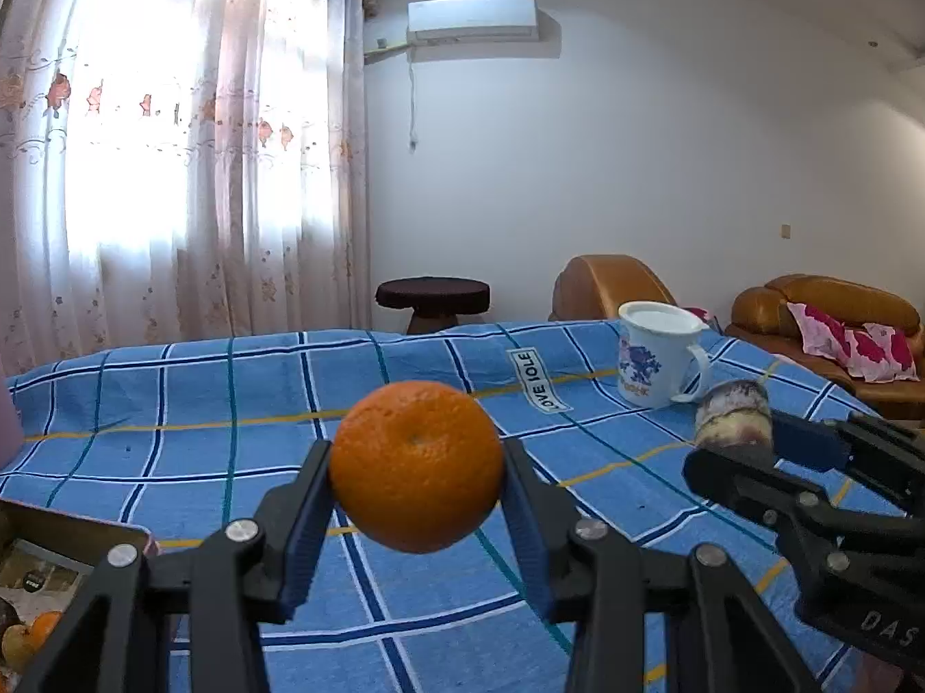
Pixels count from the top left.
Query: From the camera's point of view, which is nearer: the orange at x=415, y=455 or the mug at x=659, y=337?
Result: orange
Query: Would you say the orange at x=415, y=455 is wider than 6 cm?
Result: no
